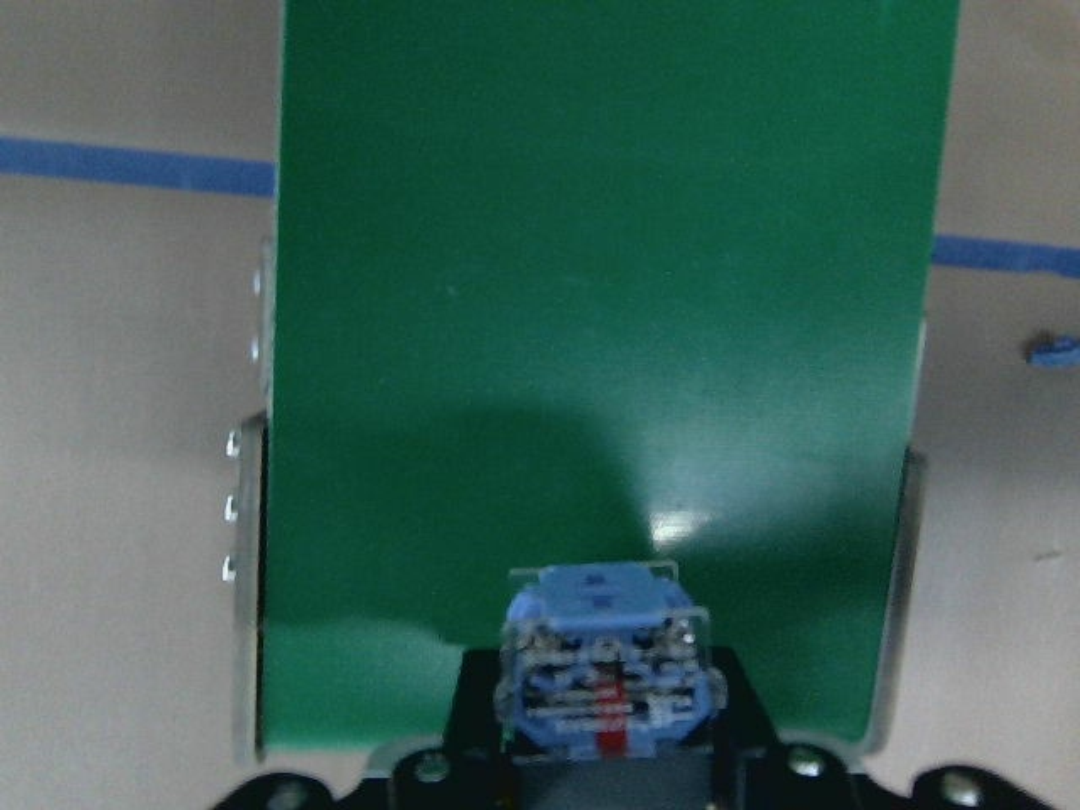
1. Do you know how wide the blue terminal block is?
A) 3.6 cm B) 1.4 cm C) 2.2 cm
A) 3.6 cm
